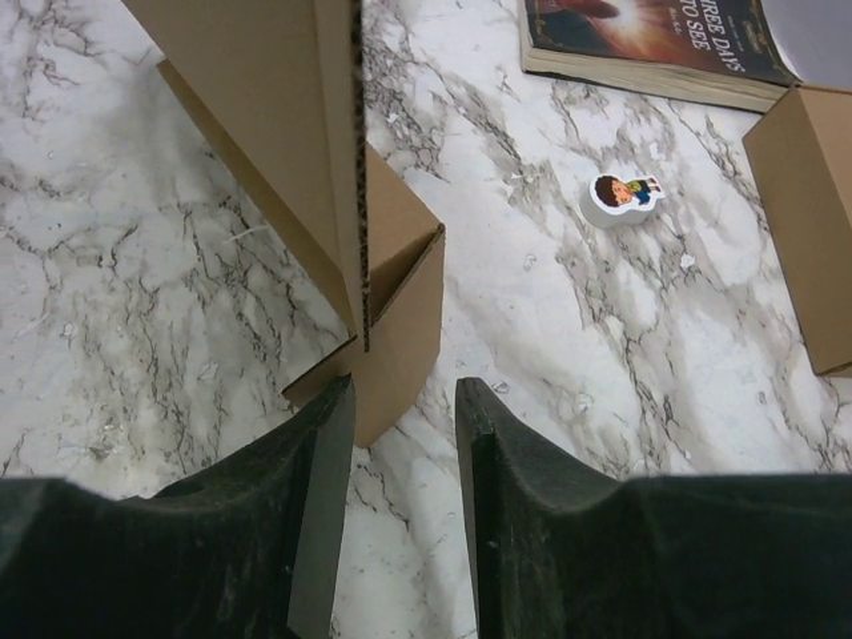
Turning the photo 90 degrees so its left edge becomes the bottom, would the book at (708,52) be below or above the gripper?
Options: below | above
above
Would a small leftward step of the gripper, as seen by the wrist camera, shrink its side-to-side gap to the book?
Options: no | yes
no
